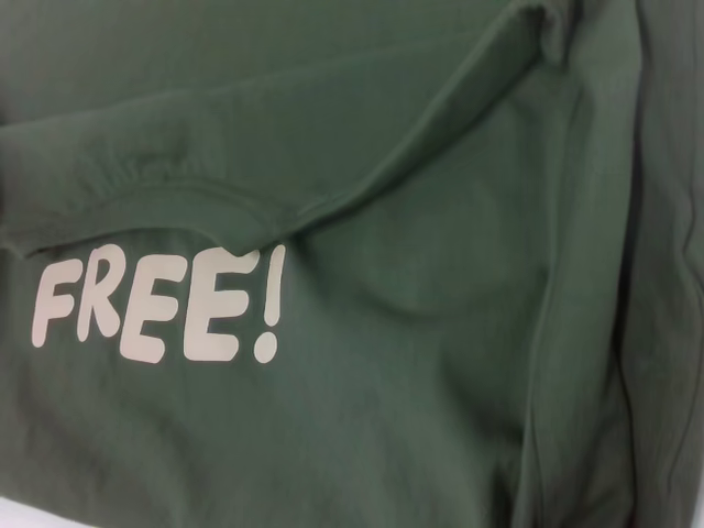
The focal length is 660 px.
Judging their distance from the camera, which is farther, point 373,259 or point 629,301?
point 373,259

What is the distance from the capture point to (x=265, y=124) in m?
0.32

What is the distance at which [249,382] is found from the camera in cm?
28.8

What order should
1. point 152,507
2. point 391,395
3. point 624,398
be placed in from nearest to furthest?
point 624,398, point 391,395, point 152,507

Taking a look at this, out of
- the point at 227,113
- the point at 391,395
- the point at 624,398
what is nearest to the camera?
the point at 624,398

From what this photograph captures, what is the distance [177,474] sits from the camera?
0.29 m

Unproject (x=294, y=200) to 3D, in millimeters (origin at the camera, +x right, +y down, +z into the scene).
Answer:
(-29, -29, 301)

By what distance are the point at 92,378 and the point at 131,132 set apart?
0.13 metres

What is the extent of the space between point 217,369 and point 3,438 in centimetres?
15.0

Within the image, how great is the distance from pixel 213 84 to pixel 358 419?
0.20 metres

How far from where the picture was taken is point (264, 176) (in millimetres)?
315

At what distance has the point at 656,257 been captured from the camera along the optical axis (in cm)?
21.8

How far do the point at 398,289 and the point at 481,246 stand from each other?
0.120 feet

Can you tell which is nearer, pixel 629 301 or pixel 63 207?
pixel 629 301

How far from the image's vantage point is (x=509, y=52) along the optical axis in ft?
0.81

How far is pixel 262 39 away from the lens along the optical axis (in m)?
0.34

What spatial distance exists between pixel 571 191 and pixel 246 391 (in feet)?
0.51

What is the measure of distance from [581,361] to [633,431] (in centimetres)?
2.6

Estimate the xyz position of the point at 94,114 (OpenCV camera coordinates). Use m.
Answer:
(-0.151, -0.086, 0.385)

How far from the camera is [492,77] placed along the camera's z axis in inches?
9.95

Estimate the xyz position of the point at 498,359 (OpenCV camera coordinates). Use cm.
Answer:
(4.9, 3.3, 23.2)

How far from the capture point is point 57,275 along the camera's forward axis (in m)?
0.38
